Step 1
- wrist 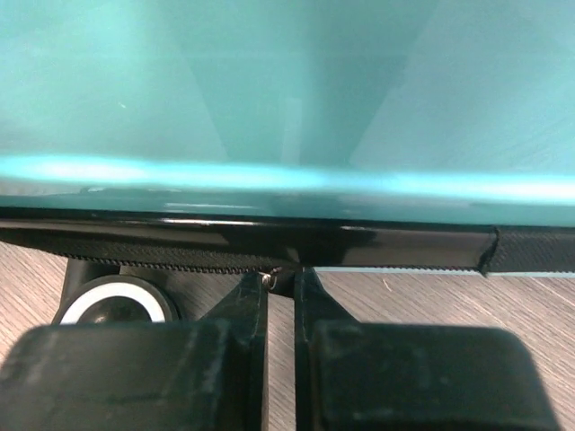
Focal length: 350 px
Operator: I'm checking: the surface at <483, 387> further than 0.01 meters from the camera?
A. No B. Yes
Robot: B
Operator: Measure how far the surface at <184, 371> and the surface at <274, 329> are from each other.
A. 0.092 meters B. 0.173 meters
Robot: B
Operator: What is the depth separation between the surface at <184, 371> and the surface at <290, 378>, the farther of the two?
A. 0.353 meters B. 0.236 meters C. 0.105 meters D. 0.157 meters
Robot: D
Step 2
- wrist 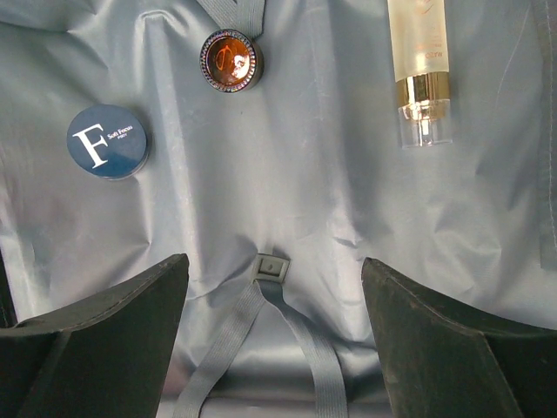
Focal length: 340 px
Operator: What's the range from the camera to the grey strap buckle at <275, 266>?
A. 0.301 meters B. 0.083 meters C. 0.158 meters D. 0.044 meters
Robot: A
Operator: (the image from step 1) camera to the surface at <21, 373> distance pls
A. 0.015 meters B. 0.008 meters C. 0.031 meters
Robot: C
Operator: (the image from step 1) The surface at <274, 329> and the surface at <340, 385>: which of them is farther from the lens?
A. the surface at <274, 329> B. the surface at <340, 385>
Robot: A
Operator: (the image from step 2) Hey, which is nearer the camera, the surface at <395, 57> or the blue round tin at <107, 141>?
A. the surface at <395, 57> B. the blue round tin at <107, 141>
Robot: A
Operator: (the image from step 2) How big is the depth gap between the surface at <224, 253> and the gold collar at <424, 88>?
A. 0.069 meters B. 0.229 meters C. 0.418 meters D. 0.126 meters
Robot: A
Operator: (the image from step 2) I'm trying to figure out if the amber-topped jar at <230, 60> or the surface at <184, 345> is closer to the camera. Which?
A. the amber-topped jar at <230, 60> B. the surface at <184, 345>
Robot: A
